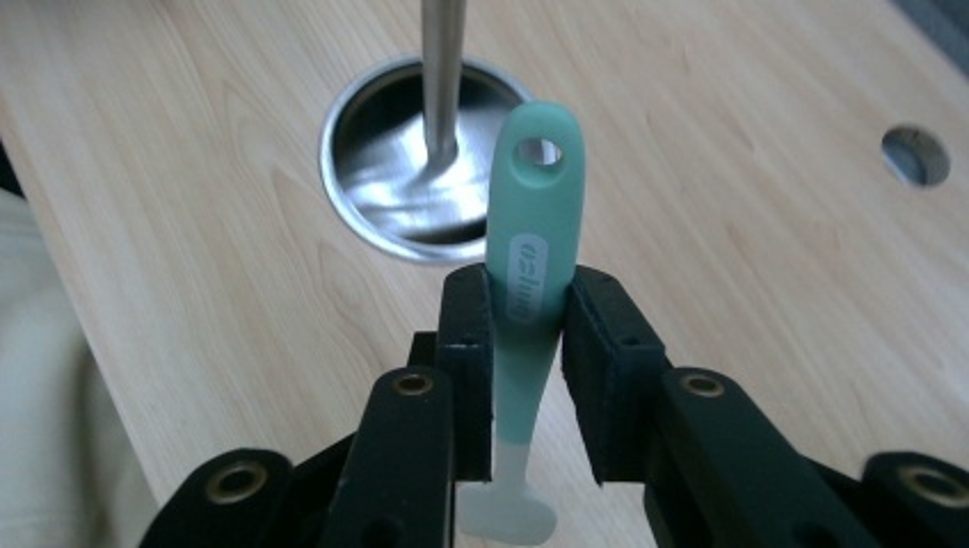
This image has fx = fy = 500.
The breadth of the teal plastic utensil handle is about 1.7 cm.
The teal plastic utensil handle appears at a camera distance of 8.7 cm.
